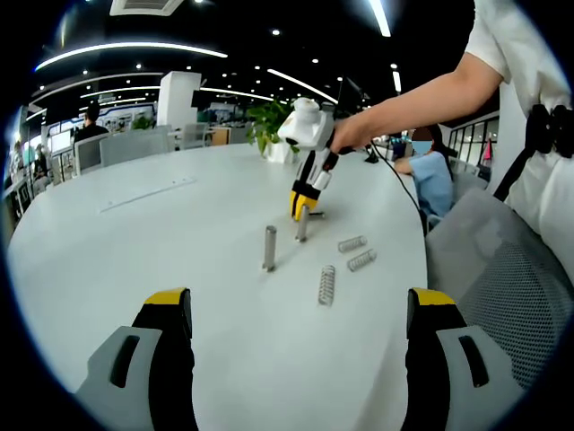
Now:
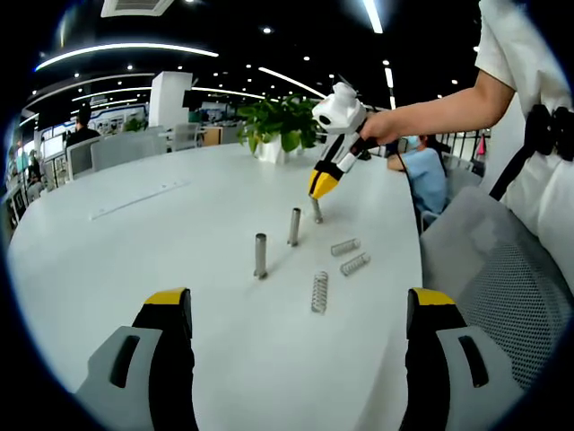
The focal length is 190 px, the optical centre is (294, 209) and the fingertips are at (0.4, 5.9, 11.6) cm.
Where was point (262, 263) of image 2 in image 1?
[271, 256]
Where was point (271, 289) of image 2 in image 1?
[278, 283]
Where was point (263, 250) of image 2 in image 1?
[273, 243]
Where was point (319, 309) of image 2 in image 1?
[326, 302]
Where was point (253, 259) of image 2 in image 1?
[262, 252]
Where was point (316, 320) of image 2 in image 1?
[321, 315]
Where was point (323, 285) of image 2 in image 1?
[330, 279]
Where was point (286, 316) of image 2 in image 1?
[293, 309]
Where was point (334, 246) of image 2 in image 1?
[341, 242]
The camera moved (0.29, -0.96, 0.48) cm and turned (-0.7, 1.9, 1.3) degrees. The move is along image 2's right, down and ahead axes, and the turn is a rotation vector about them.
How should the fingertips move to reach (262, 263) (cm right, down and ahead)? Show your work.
In image 1: (271, 256)
Lens distortion: small
Without the rotation = (271, 256) rotated by (0.7, -1.9, -1.3) degrees = (266, 254)
Parallax in y = 254 − 263 = -9 px, too small to triangulate
Depth by eye ≈ 20.4 cm
Right of the camera ≈ -3.6 cm
Down from the camera ≈ 6.0 cm
Offset = (right, down, depth) − fingertips = (-3.6, 6.0, 20.4) − (0.4, 5.9, 11.6) = (-4.0, 0.1, 8.8) cm
Between the fingers? no
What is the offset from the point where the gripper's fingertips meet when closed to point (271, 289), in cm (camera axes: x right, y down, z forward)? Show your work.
In image 1: (278, 283)
Lens distortion: small
Without the rotation = (278, 283) rotated by (0.7, -1.9, -1.3) degrees = (273, 281)
Parallax in y = 281 − 289 = -8 px, too small to triangulate
Depth by eye ≈ 20.0 cm
Right of the camera ≈ -2.6 cm
Down from the camera ≈ 9.0 cm
Offset = (right, down, depth) − fingertips = (-2.6, 9.0, 20.0) − (0.4, 5.9, 11.6) = (-3.0, 3.1, 8.4) cm
Between the fingers? no
